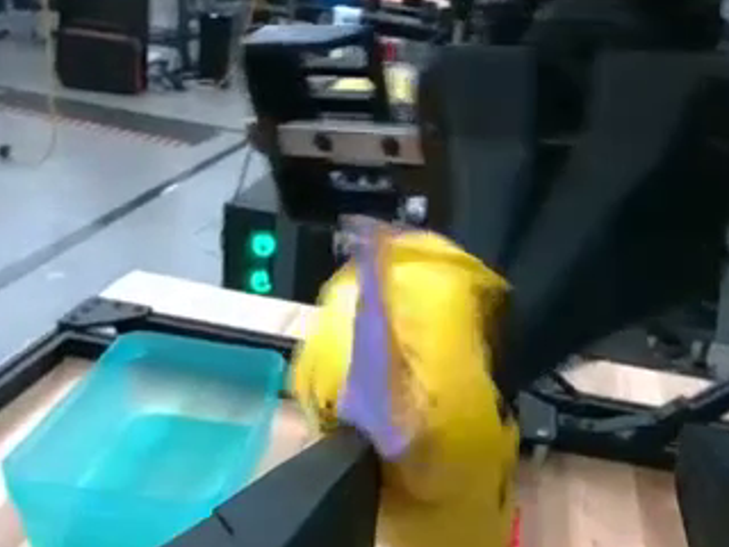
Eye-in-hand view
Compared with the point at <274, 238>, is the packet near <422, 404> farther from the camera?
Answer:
Nope.
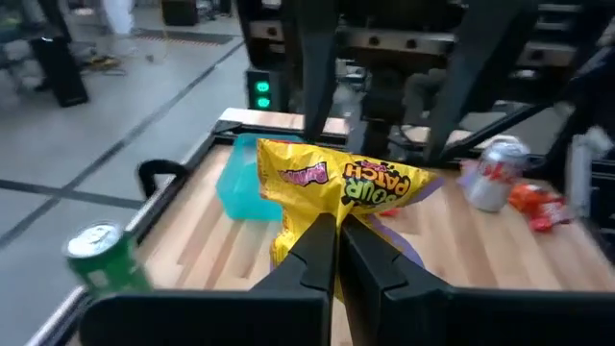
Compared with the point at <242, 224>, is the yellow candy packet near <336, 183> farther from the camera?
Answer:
Nope.
